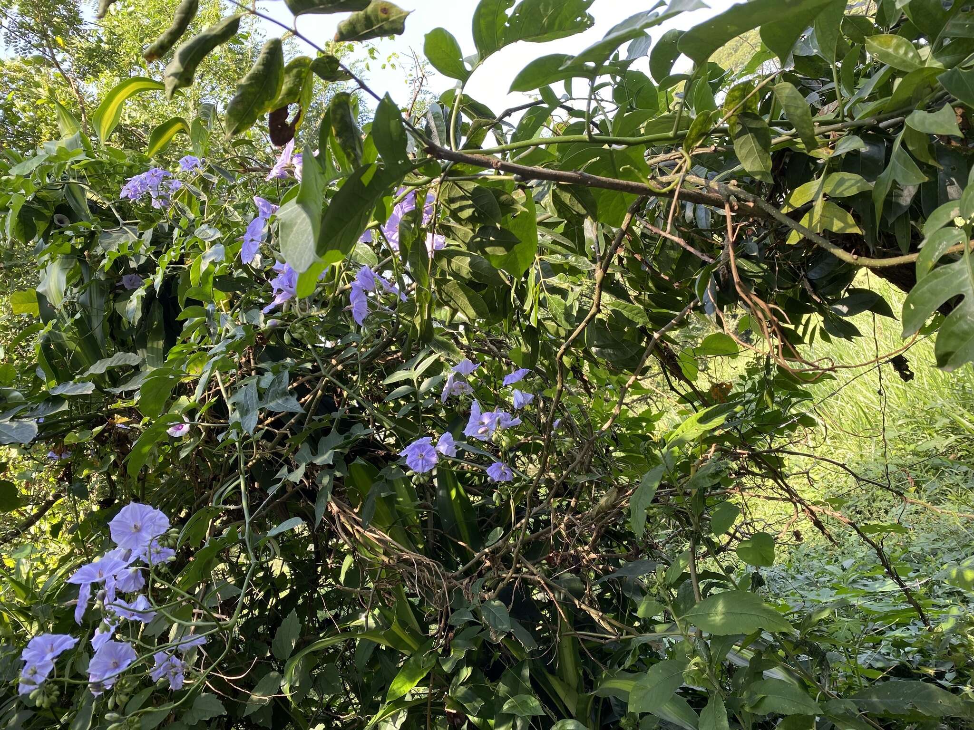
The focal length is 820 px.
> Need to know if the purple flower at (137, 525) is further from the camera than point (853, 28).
yes
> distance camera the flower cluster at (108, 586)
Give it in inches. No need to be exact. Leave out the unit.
42
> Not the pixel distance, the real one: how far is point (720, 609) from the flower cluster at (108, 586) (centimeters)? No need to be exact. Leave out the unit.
76
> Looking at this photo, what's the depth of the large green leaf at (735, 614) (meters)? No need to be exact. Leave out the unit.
0.88
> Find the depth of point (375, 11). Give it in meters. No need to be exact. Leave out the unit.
0.59
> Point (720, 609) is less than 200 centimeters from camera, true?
yes
